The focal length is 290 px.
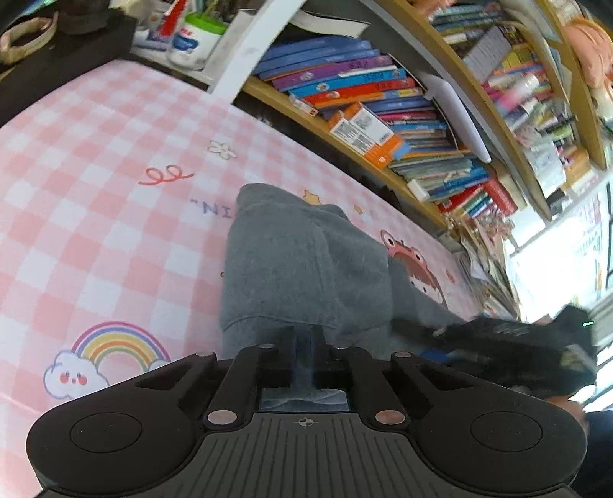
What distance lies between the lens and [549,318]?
525mm

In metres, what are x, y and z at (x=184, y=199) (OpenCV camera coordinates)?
(-0.112, -0.059, 0.241)

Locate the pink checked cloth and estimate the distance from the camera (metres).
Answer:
[95, 215], 0.173 metres

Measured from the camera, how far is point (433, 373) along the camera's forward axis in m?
0.080

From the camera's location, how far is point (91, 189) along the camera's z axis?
0.180 meters

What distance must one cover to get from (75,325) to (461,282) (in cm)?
73.5

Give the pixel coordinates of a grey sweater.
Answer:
(302, 264)

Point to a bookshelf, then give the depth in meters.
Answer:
[383,115], 0.520 meters

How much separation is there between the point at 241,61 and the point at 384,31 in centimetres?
32.3

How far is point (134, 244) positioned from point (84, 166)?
9.8cm

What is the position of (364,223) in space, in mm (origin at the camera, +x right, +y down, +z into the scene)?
(92, -67, 450)

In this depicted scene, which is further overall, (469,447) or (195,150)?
(195,150)

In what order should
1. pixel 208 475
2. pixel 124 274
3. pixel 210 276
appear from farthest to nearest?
pixel 210 276
pixel 124 274
pixel 208 475

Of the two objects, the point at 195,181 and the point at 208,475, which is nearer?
the point at 208,475

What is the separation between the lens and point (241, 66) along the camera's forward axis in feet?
1.182

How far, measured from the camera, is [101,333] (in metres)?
0.138

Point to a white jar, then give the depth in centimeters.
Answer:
(193, 40), 35.0 centimeters

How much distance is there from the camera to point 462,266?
709mm

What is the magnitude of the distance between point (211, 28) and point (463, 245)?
2.420 feet

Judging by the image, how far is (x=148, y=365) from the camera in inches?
5.84

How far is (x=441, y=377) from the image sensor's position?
0.078 meters
